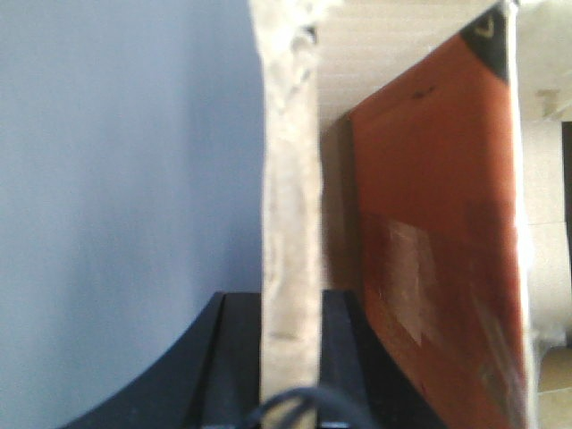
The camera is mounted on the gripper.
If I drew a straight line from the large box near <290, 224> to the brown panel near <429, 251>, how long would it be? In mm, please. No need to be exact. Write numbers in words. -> eighty-eight millimetres
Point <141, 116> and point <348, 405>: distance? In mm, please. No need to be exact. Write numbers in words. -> three hundred seventy-five millimetres
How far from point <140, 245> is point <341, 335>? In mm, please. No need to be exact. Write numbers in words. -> three hundred twenty-eight millimetres
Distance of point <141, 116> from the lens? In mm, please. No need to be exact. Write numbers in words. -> four hundred five millimetres
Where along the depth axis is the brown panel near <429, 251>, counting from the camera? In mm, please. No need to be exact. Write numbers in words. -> one hundred forty-five millimetres
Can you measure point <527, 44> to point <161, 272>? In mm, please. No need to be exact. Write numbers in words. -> three hundred thirty-three millimetres
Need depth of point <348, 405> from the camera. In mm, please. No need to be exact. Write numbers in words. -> seventy millimetres
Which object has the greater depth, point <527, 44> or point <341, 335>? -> point <527, 44>
